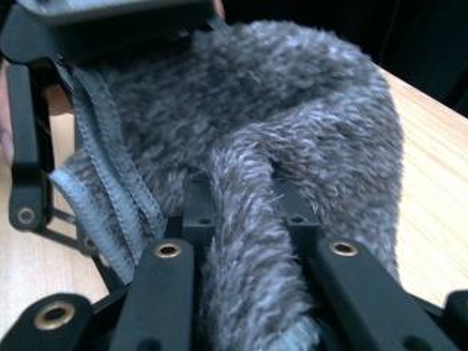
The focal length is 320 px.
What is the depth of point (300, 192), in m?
0.095
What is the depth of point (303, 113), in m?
0.094
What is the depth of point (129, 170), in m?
0.091
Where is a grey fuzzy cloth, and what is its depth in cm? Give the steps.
Pixel: (252, 106)
Edge pixels: (56, 185), (399, 185)
Size in the image = 399 - 56 = 343 px
Actual size ≈ 10.7 cm
Depth = focal length × actual size / size in the image = 320 × 10.7 / 343 = 10.0 cm
